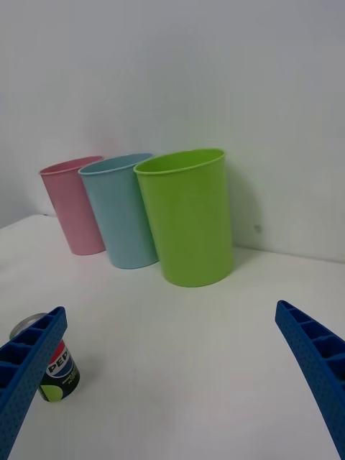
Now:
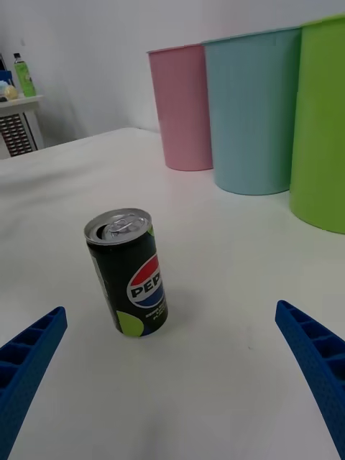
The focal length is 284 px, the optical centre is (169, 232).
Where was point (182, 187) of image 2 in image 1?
[85, 271]
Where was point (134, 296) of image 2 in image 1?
[51, 371]
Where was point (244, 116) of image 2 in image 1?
[116, 218]
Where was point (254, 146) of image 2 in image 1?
[129, 236]
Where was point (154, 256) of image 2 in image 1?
[61, 341]
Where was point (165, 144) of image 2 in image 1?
[66, 236]
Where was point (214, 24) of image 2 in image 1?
[89, 143]
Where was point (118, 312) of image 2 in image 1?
[42, 386]
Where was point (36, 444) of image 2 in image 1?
out of view
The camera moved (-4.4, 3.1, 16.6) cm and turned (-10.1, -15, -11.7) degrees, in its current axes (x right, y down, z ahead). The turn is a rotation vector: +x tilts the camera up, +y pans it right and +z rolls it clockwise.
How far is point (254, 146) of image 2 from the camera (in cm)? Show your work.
Same point in image 1: (129, 236)
Lens distortion: small
Corrected for the turn = (129, 236) rotated by (10.1, 15, 11.7) degrees = (209, 185)
Shift in x = 209 - 254 = -45 px
Pixels from centre = 209 - 169 = 40 px
Depth = (focal length · move right - pixels from centre · move ahead) / shift = (284 · (-4.4) - 40 · 16.6) / (-45) = (-1249.6 - 664) / (-45) = -1913.6 / (-45) = 42.5 cm
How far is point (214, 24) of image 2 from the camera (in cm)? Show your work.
Same point in image 1: (89, 143)
Lens distortion: too large to triangulate
Depth by eye ≈ 57.4 cm
